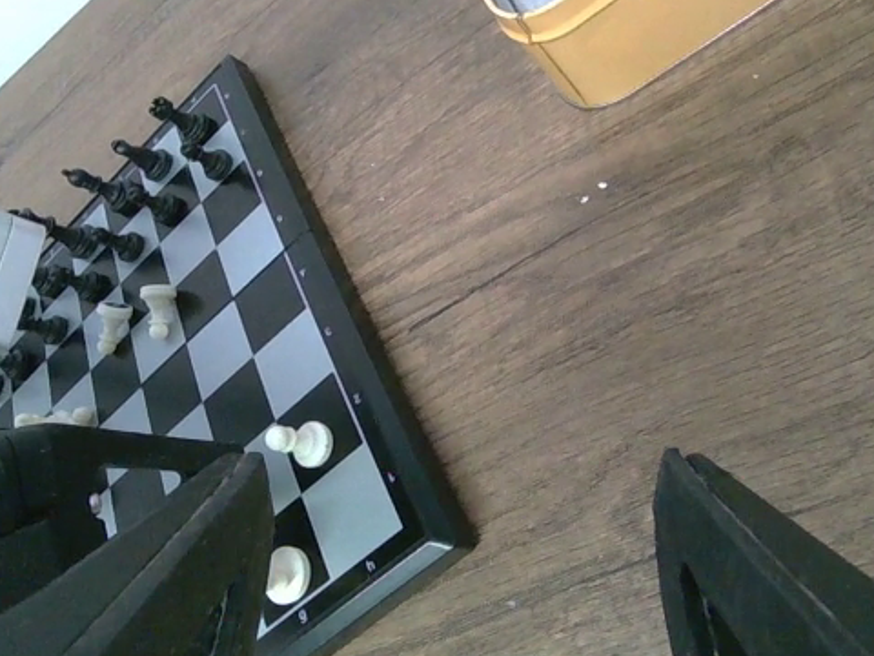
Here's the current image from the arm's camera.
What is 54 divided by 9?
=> 6
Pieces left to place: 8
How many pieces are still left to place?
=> There are 8 pieces left to place.
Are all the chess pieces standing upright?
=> No, some are lying down.
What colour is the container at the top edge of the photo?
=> Yellow-orange
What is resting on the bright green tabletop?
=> The tabletop is brown, not green.
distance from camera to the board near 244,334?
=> 11.7 in.
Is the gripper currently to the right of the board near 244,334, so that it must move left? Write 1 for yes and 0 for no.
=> 1
